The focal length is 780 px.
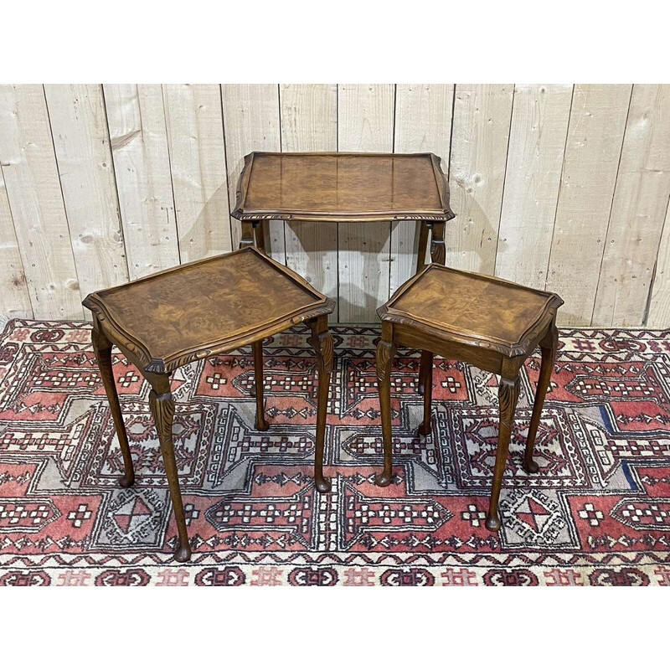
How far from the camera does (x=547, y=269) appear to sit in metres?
3.20

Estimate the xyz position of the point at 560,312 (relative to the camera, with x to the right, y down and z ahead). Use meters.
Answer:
(0.96, -0.09, 3.30)

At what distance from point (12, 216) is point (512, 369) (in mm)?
2153

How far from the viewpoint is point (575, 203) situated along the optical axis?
305cm

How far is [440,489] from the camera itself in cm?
252

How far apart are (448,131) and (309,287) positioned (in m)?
1.04

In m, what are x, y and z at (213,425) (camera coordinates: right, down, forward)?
(-0.44, 0.32, 2.79)

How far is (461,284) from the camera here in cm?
238

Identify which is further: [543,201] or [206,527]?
[543,201]

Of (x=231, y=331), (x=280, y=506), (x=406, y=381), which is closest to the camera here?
(x=231, y=331)

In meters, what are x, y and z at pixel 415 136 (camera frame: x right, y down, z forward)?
(0.30, -0.75, 2.93)

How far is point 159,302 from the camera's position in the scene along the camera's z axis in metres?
2.21

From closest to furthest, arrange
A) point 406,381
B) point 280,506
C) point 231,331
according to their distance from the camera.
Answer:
point 231,331 < point 280,506 < point 406,381

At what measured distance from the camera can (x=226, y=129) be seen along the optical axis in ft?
9.62

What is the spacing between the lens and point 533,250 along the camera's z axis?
3.16 metres

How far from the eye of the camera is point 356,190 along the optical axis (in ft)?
8.64

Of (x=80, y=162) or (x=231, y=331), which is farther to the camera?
(x=80, y=162)

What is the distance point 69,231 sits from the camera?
10.4 ft

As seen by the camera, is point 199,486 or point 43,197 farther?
point 43,197

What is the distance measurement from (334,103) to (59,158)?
42.9 inches

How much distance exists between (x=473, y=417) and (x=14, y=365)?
5.88 ft

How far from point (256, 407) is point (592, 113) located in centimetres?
163

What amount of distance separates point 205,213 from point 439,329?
133cm
